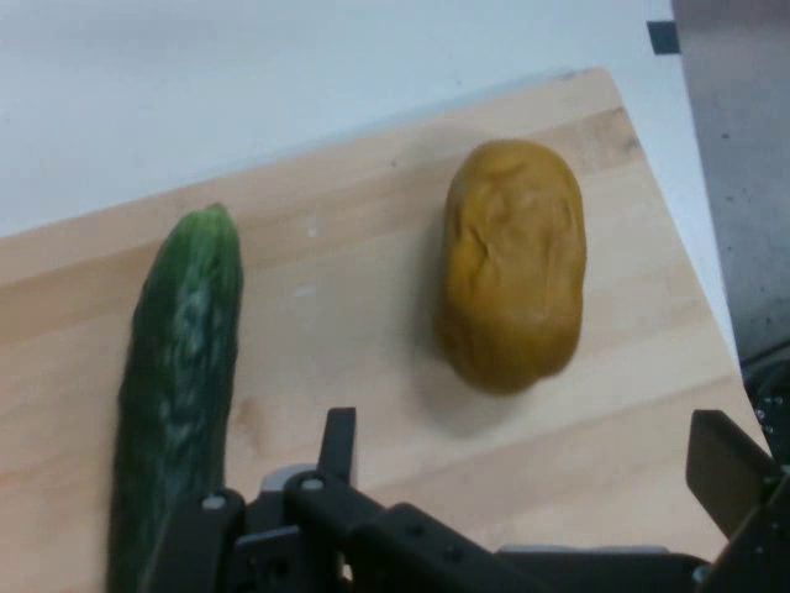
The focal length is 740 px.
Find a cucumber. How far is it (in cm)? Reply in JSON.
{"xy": [178, 382], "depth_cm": 25.2}
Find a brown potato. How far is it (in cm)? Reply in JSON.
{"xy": [512, 261], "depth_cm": 25.8}
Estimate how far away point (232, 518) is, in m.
0.12
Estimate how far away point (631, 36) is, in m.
0.35
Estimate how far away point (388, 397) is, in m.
0.30
